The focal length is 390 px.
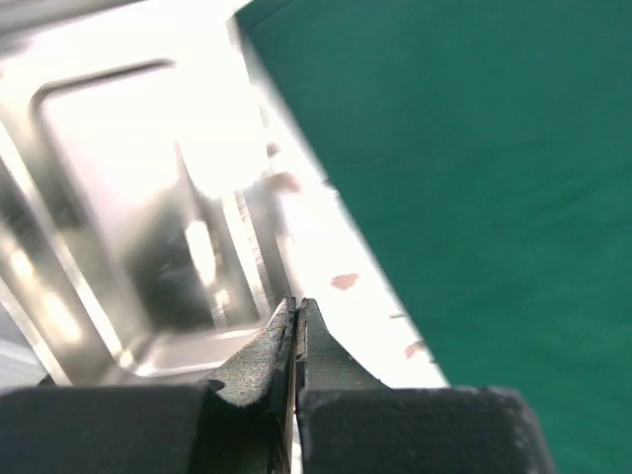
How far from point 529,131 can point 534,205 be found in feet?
0.14

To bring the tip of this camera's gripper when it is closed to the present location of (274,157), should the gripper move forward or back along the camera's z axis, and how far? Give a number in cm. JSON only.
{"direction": "forward", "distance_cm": 6.3}

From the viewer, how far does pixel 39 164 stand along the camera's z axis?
21.5cm

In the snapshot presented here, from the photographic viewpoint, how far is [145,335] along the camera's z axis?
0.27m

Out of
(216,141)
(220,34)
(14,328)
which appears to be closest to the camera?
(220,34)

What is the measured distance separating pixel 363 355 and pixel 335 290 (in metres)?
0.06

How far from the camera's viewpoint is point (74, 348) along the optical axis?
0.26 meters

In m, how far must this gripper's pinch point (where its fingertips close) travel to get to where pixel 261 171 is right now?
0.10

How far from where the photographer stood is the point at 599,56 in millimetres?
185

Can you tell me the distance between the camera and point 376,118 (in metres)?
0.20

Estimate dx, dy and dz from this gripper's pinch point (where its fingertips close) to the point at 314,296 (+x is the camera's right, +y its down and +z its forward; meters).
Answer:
(0.003, 0.012, 0.103)

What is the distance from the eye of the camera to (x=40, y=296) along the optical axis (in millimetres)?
235

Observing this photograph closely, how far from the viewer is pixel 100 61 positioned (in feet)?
0.63

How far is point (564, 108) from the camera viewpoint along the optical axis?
19.6 cm

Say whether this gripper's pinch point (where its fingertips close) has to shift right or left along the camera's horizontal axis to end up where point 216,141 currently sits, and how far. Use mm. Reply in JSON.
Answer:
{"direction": "left", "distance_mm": 49}

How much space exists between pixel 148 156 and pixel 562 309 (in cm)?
27.2

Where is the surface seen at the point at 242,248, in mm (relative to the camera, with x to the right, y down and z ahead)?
(-49, 5, 236)

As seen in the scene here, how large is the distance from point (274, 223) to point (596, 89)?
18.3 centimetres

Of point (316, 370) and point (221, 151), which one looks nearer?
point (316, 370)

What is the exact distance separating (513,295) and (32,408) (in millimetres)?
260

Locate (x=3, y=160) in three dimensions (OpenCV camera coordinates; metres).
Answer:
(-0.180, -0.045, 0.214)

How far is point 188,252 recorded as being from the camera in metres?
0.24

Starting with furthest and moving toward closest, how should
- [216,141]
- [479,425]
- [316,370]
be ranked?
[216,141]
[316,370]
[479,425]

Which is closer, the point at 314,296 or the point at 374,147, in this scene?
the point at 374,147

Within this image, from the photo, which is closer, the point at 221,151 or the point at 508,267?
the point at 221,151

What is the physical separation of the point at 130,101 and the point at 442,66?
16.1cm

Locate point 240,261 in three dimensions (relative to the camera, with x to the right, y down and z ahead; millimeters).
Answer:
(-51, 13, 240)
